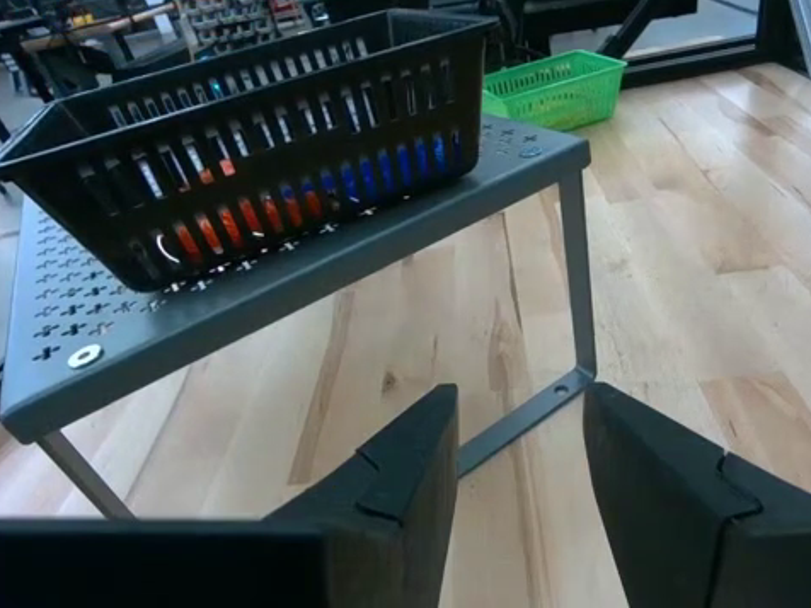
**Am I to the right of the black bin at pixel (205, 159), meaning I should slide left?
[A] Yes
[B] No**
A

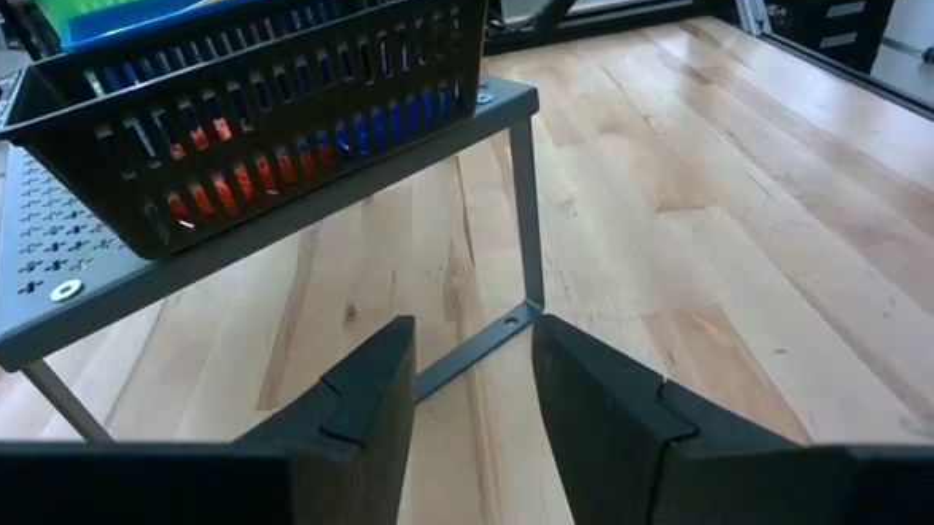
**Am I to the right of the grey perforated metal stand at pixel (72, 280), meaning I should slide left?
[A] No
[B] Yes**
B

